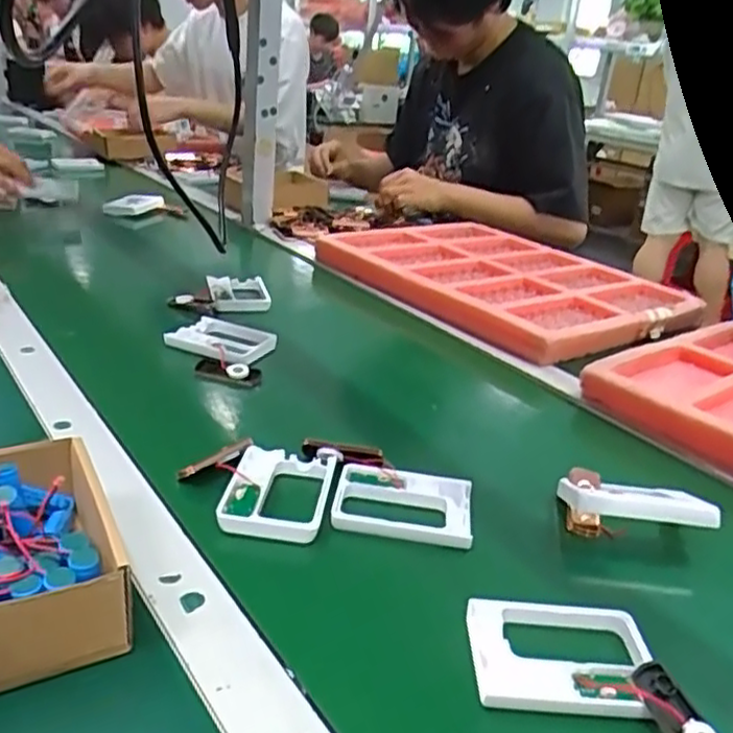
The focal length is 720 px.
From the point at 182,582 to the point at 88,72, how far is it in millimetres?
1679

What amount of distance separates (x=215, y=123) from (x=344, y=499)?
1.576 metres

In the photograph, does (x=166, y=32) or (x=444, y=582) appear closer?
(x=444, y=582)

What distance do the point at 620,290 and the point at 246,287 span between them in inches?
19.66

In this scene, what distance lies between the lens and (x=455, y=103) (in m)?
1.438

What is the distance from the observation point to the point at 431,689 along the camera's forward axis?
0.369 m

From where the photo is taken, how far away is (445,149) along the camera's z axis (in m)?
1.458

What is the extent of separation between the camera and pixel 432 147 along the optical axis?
1491 mm

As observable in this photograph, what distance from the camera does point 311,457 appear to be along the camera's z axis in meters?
0.544

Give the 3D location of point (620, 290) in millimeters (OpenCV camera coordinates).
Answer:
(344, -102, 968)

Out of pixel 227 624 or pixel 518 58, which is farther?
pixel 518 58

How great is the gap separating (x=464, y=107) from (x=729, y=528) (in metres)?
1.097

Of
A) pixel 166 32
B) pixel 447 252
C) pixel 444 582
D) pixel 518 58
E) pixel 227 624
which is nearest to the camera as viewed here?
pixel 227 624

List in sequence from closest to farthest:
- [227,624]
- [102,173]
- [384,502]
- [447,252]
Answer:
[227,624]
[384,502]
[447,252]
[102,173]

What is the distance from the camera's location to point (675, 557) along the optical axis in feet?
1.659

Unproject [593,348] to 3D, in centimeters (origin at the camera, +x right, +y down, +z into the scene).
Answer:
(25.4, -2.0, 80.0)

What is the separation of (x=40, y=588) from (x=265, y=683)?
0.384ft

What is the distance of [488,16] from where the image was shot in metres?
1.282

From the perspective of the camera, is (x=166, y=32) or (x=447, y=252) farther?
(x=166, y=32)

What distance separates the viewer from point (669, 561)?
500 millimetres

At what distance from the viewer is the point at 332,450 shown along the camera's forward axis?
541 mm

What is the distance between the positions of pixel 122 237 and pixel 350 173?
0.537 meters

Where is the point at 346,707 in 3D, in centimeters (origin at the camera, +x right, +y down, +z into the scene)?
(-1.0, 17.5, 36.7)
